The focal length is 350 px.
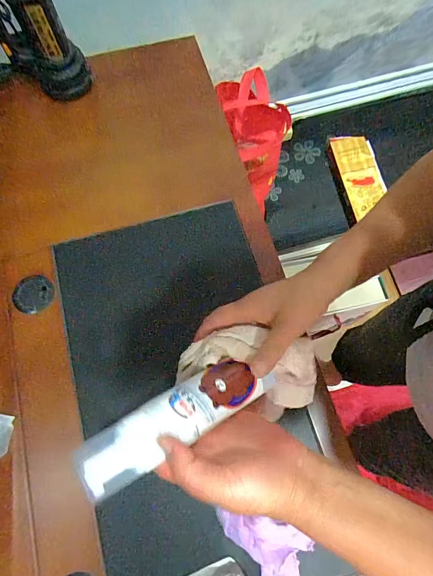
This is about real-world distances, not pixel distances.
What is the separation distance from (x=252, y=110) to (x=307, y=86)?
422 millimetres

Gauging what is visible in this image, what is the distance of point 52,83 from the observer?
2.219ft

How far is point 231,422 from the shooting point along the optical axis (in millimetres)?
307

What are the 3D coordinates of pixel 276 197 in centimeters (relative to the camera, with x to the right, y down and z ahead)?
(17.6, -26.2, 101.1)

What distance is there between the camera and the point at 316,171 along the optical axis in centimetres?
103.8

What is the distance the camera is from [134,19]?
2.646 feet

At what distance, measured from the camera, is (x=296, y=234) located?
102.6cm

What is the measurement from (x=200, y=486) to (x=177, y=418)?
0.187ft

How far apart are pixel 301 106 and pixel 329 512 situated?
3.633 ft

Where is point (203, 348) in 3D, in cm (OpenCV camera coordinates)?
(-1.2, 5.9, 33.8)

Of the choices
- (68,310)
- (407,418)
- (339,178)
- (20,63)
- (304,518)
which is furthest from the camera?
(339,178)

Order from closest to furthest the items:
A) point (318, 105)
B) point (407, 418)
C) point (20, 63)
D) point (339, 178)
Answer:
point (20, 63), point (407, 418), point (339, 178), point (318, 105)

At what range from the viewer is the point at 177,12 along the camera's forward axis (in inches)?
30.99

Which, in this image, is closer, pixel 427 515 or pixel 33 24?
pixel 427 515

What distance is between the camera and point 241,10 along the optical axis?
2.501 feet

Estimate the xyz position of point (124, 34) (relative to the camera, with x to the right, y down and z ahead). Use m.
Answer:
(-0.216, -0.599, 0.852)

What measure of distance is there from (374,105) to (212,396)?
1221 millimetres

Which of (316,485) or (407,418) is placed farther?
(407,418)

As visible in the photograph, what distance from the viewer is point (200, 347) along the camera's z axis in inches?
13.38

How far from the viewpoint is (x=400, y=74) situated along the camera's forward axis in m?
1.069

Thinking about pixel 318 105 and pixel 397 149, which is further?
pixel 397 149

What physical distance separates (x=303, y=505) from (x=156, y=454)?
0.116 metres

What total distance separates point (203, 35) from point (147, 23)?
146 millimetres
